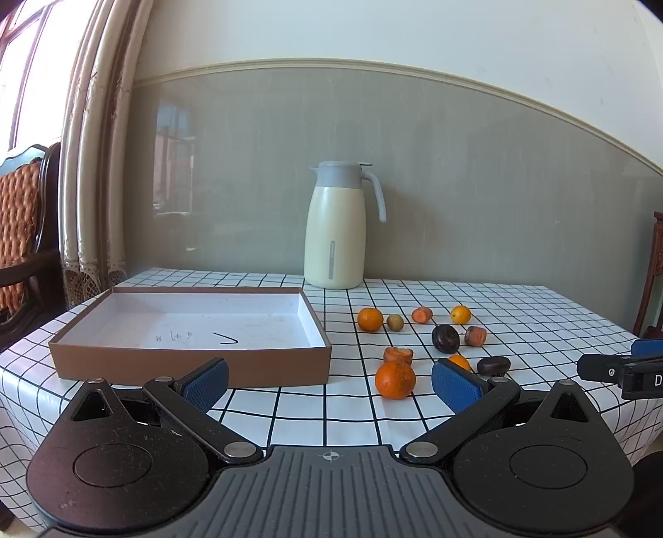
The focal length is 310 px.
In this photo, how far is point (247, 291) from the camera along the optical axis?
0.48m

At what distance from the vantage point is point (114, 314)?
418 mm

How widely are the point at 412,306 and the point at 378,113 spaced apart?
48.2 cm

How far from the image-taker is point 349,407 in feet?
0.94

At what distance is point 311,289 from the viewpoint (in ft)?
2.12

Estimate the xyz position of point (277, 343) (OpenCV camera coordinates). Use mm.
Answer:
(-71, 77, 404)

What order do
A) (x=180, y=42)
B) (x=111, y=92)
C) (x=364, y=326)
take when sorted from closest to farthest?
(x=364, y=326) → (x=111, y=92) → (x=180, y=42)

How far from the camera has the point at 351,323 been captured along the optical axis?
493 mm

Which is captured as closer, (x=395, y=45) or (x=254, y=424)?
(x=254, y=424)

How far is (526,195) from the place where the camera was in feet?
2.40

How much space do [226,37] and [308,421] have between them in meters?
0.93

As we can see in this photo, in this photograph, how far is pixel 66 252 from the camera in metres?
0.59

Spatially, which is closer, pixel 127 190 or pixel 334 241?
pixel 334 241

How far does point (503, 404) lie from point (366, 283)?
64.3cm

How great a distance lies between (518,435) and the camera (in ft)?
0.19

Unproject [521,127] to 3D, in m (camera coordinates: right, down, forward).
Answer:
(0.547, -0.455, 0.679)

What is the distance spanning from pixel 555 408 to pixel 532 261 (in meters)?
0.89

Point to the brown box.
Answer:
[187,366]
